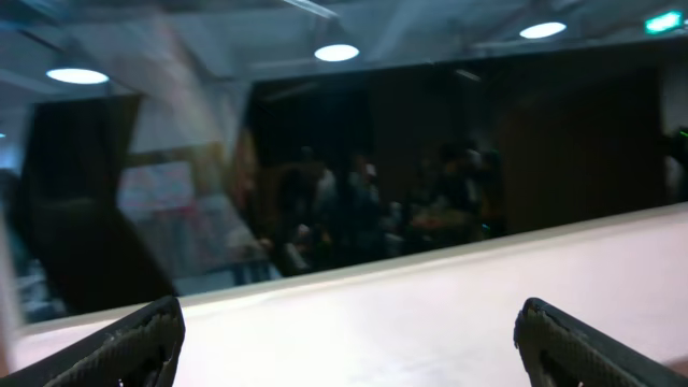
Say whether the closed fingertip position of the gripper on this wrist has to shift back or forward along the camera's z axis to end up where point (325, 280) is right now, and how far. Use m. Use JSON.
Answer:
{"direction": "forward", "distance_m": 0.660}

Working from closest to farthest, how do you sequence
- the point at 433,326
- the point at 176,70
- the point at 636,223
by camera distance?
the point at 176,70
the point at 433,326
the point at 636,223

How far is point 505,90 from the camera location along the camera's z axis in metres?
0.821

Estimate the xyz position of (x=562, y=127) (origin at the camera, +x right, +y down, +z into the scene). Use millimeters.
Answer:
(532, -163, 854)

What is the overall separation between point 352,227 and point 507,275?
1.236 ft

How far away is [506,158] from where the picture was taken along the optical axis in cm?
83.4

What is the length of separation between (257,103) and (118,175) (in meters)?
0.310

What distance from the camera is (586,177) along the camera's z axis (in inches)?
34.46

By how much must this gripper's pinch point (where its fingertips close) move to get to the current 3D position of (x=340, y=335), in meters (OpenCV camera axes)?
(-0.013, 0.272, 0.655)

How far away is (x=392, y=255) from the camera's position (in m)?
0.801

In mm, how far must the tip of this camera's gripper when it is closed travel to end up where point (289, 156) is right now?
670

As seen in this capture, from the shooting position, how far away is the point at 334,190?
2.517 ft

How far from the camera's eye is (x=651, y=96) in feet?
2.915

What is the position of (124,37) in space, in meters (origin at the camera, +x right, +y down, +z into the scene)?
(-0.434, -0.305, 0.673)

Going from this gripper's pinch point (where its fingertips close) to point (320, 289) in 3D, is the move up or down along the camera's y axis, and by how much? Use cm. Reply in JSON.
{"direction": "down", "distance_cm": 17.0}

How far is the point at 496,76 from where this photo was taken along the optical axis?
0.814 m

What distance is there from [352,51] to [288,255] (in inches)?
18.24

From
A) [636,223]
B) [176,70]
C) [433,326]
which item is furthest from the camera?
[636,223]

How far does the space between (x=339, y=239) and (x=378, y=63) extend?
39.5cm

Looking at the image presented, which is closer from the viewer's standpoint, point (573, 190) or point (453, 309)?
point (453, 309)

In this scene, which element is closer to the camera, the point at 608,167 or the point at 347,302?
the point at 347,302

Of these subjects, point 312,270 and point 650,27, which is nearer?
point 312,270

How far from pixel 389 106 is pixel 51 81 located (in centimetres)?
66.8

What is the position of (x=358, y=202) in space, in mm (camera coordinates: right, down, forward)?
(26, 20, 779)

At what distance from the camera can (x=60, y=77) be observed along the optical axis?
65.8cm

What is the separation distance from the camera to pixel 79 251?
0.691m

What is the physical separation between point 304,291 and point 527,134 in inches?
25.13
